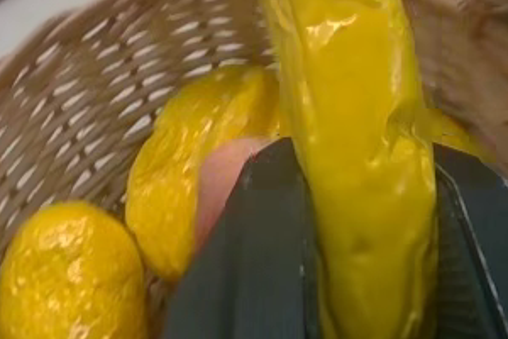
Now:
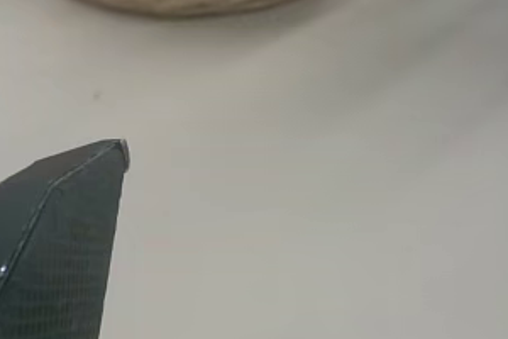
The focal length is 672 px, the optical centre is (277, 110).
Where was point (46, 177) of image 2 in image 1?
on the gripper
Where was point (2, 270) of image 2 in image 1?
on the gripper
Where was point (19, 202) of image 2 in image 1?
on the gripper
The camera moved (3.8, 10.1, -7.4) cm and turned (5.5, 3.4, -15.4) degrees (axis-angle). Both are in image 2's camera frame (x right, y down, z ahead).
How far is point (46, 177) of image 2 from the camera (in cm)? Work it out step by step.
Match in image 1: it moves with the camera, so can't triangulate
Estimated depth ≈ 7.8 cm
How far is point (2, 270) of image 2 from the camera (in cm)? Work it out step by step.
Match in image 1: it moves with the camera, so can't triangulate
Estimated depth ≈ 6.3 cm
